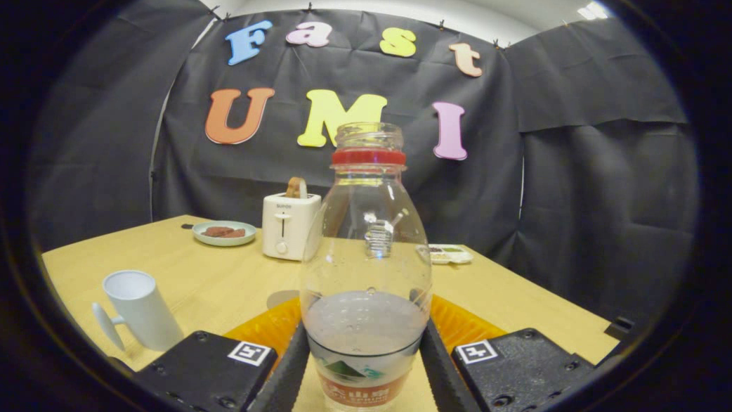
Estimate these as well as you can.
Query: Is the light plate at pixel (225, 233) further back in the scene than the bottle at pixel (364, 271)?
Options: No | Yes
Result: Yes
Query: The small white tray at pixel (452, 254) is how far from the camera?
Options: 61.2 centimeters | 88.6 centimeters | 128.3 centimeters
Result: 61.2 centimeters
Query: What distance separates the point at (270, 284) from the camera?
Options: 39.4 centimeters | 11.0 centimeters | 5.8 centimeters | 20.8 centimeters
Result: 39.4 centimeters
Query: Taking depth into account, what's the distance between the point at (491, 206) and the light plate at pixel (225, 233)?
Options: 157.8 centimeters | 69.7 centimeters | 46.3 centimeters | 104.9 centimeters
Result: 104.9 centimeters
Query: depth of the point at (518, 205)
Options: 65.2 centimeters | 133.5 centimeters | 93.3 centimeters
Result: 93.3 centimeters
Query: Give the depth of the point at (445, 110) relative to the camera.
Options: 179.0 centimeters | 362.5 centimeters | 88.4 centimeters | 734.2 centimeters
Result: 88.4 centimeters
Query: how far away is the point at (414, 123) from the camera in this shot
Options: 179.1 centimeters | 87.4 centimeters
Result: 87.4 centimeters
